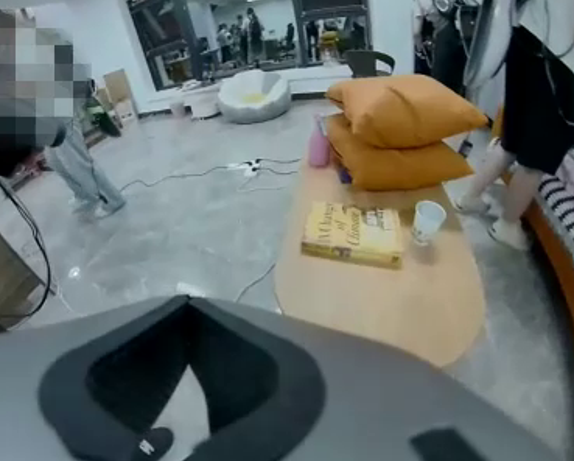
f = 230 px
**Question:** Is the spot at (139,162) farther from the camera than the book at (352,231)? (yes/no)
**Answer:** Yes

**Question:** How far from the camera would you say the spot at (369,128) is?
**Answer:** 0.60 metres

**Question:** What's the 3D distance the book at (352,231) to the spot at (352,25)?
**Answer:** 3.36 metres

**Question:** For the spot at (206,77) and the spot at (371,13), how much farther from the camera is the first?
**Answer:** 0.59 metres

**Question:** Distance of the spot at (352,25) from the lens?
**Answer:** 2.57 metres

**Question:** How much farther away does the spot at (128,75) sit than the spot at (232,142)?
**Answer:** 0.59 metres

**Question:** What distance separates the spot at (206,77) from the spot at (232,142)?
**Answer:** 1.70 metres

